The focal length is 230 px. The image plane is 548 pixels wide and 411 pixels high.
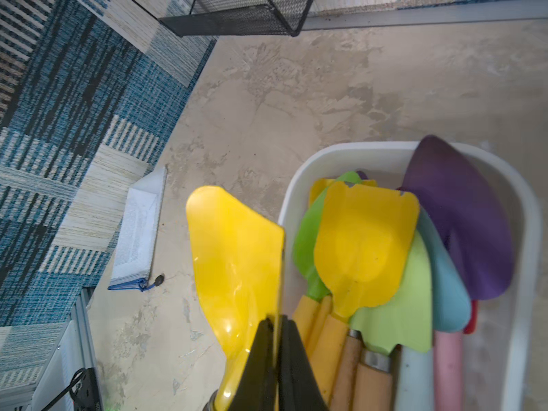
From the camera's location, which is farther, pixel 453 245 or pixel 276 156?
pixel 276 156

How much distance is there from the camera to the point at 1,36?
38.5 cm

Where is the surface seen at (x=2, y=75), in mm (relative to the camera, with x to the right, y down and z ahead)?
(-471, -210, 402)

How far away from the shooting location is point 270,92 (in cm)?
37.9

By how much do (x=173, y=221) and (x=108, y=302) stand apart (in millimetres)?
258

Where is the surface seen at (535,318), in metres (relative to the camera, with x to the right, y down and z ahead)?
(0.177, 0.071, 0.156)

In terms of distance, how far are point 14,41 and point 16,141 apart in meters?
0.162

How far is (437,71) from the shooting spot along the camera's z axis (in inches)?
9.19

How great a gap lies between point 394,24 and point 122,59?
0.527 meters

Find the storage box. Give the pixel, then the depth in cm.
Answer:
[527, 228], 12.2 cm

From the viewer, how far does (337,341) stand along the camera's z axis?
0.567 feet

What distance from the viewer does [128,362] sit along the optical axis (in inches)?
16.50

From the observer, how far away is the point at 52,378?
0.584 metres

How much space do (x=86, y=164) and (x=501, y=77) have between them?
27.87 inches

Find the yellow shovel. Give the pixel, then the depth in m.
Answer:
(233,248), 0.116 m

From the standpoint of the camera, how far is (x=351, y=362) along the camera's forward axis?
0.560ft

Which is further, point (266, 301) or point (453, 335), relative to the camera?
point (453, 335)

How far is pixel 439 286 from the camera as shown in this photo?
149mm

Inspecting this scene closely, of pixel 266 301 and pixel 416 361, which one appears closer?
pixel 266 301
